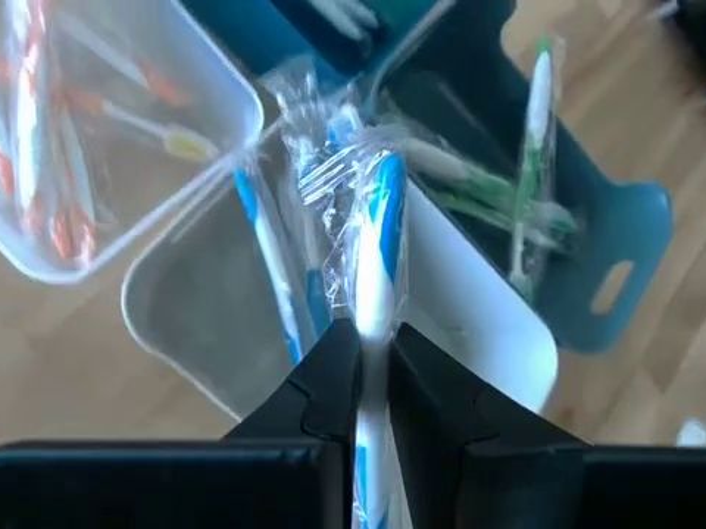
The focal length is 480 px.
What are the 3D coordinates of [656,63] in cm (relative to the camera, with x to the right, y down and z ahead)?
(29.3, -19.4, 47.4)

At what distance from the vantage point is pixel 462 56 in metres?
0.328

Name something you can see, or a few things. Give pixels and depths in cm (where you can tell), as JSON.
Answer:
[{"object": "clear bin", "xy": [74, 132]}, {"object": "blue-and-white toothbrush", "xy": [371, 252], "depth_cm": 10.3}, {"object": "white bin", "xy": [486, 331], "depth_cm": 29.6}, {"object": "dark teal bin", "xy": [589, 252], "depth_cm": 35.2}]

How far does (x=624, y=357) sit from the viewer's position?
0.403 m

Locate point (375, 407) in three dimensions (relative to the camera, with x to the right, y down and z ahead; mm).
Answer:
(4, 29, 96)

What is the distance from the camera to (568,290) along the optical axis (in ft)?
1.111

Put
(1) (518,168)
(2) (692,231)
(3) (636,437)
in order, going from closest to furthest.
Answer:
(1) (518,168) → (3) (636,437) → (2) (692,231)

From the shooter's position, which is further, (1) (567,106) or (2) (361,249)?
(1) (567,106)

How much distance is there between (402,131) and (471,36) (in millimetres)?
97

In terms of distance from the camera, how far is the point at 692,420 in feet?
1.400

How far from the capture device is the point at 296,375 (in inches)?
3.03

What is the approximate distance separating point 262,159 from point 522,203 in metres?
0.198

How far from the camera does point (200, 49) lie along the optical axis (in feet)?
0.727

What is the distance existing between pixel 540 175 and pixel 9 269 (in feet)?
1.047

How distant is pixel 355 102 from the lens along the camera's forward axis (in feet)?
0.726

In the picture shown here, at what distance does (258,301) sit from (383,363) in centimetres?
19.0

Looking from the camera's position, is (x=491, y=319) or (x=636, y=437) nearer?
(x=491, y=319)

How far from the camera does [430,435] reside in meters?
0.070
